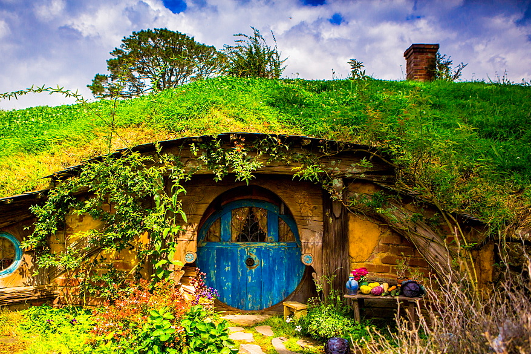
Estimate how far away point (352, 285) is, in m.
5.56
